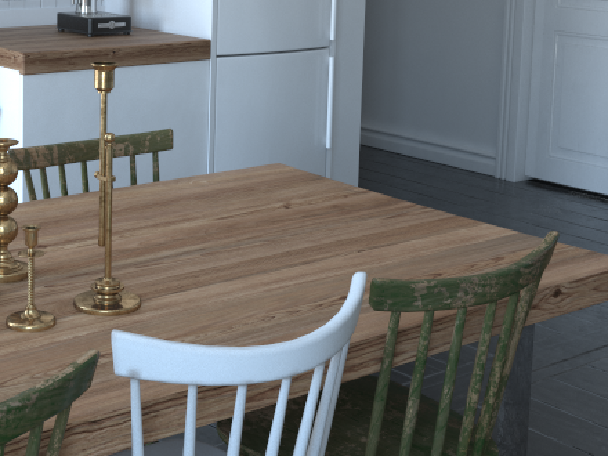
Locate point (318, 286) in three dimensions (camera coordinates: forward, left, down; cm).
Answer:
(221, -2, 10)

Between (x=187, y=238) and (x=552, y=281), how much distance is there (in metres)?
0.70

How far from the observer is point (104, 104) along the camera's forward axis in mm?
1975

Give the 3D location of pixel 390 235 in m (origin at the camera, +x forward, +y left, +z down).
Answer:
(2.56, -0.17, 0.01)

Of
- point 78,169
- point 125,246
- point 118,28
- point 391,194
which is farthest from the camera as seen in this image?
point 391,194

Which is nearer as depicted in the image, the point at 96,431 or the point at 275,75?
the point at 96,431

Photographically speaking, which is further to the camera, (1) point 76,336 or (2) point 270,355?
(1) point 76,336

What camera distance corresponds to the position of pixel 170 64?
4252 millimetres

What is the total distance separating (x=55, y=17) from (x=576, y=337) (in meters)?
2.24

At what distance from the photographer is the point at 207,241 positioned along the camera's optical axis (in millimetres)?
2455

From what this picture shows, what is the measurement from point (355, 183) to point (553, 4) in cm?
162

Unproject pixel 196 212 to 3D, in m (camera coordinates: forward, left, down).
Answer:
(2.66, 0.23, -0.03)

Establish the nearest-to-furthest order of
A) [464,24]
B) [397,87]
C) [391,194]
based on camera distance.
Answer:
[391,194] < [464,24] < [397,87]

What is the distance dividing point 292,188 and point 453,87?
3.74 metres

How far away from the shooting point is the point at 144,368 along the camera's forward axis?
159 cm

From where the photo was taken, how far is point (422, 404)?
7.99 feet

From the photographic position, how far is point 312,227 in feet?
8.52

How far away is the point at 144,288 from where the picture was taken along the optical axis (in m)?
2.15

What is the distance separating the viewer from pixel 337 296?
2160mm

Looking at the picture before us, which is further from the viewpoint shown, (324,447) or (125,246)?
(125,246)

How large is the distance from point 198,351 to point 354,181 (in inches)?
141

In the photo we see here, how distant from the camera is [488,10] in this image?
625 centimetres

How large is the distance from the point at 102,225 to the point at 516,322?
0.72 metres
